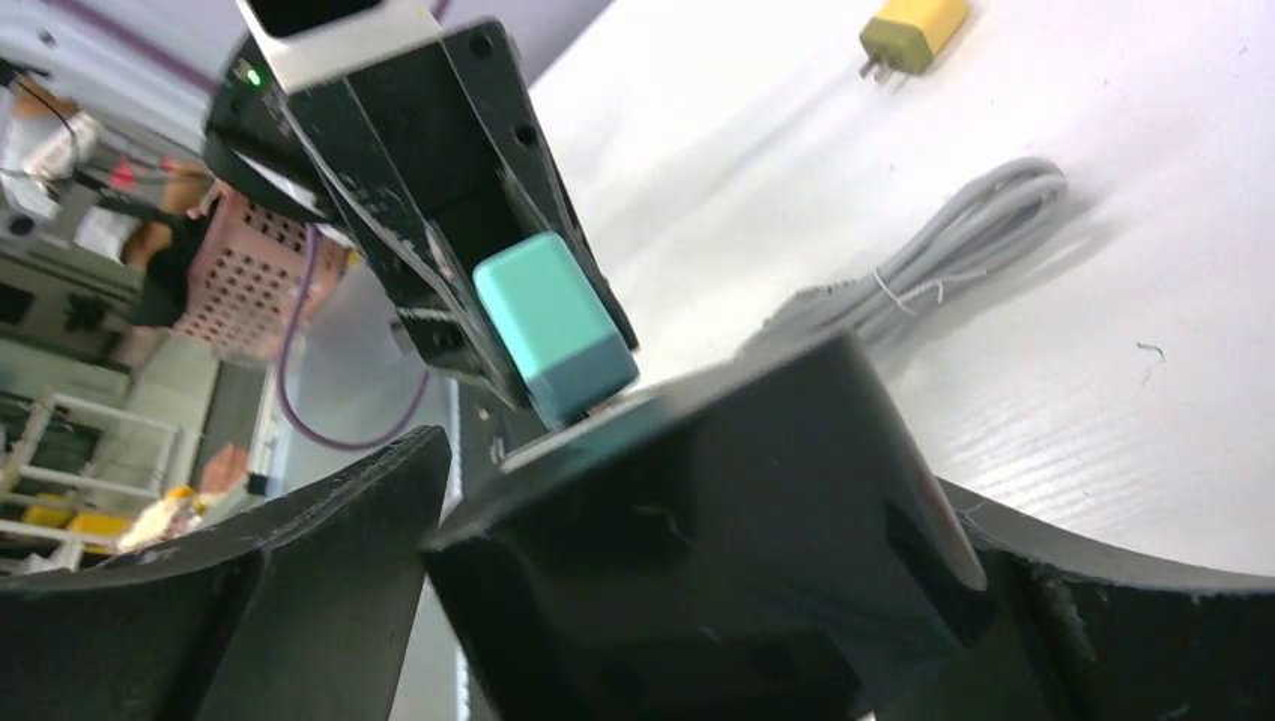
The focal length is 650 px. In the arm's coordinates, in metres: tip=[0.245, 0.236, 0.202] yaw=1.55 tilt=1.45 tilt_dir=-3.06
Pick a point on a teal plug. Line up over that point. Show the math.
Teal plug: pixel (551, 319)
Spot straight below the gripper: (916, 574)
Gap right in the picture ≈ -0.013 m
Gap up in the picture ≈ 0.031 m
Picture right, in the arm's axes = (cos(yaw), sin(yaw)) = (cos(1.55), sin(1.55)) = (0.021, 1.000)
Picture up, in the arm's axes = (-sin(yaw), cos(yaw)) = (-1.000, 0.021)
Move = gap right × picture right + gap up × picture up = -0.013 × (0.021, 1.000) + 0.031 × (-1.000, 0.021) = (-0.031, -0.012) m
Goal = tip + move = (0.245, 0.236) + (-0.031, -0.012) = (0.214, 0.224) m
Length of the move = √((-0.031)² + (-0.012)²) = 0.033 m
Already lined up (within 0.02 m)? 0.033 ≥ 0.02, so no
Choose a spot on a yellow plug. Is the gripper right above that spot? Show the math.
Yellow plug: pixel (905, 36)
Spot straight below the gripper: (916, 574)
Gap right in the picture ≈ 0.066 m
Gap up in the picture ≈ 0.286 m
Picture right, in the arm's axes = (cos(yaw), sin(yaw)) = (cos(1.55), sin(1.55)) = (0.021, 1.000)
Picture up, in the arm's axes = (-sin(yaw), cos(yaw)) = (-1.000, 0.021)
Move = gap right × picture right + gap up × picture up = 0.066 × (0.021, 1.000) + 0.286 × (-1.000, 0.021) = (-0.285, 0.072) m
Goal = tip + move = (0.245, 0.236) + (-0.285, 0.072) = (-0.040, 0.308) m
Length of the move = √((-0.285)² + 0.072²) = 0.294 m
Lined up (within 0.02 m)? 0.294 ≥ 0.02, so no
